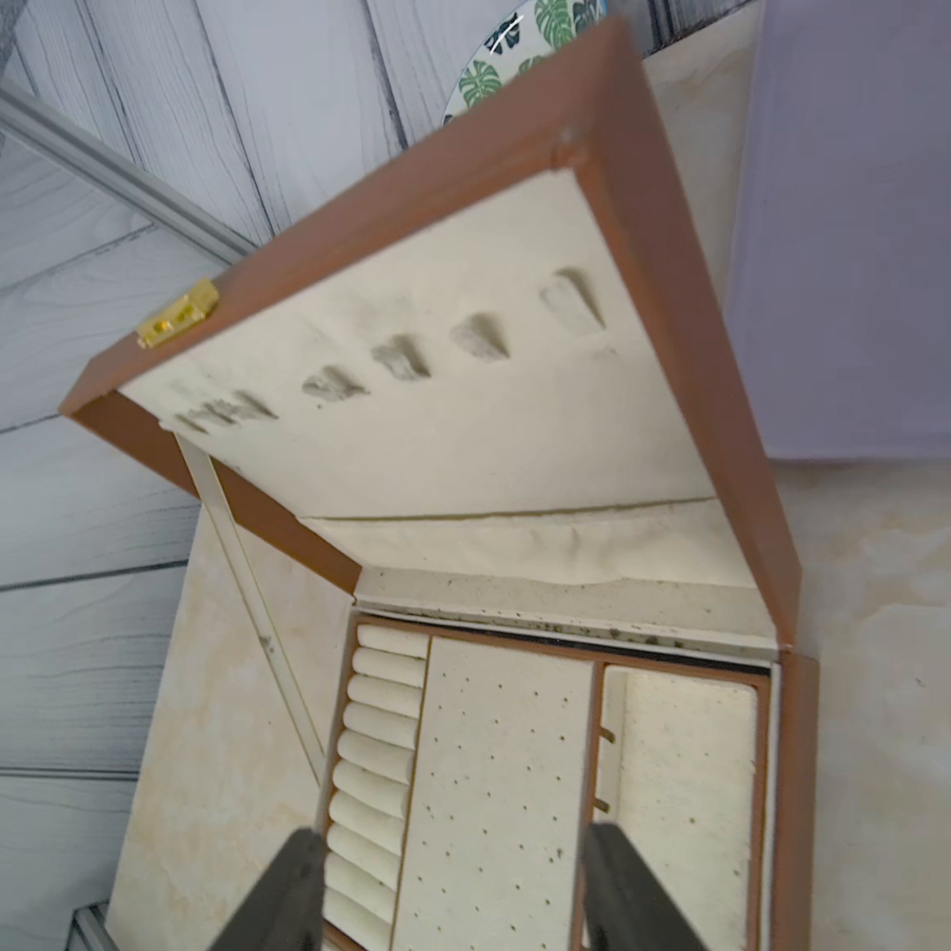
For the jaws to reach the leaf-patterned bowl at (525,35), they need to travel 45 millimetres right, 191 millimetres up and 378 millimetres forward.
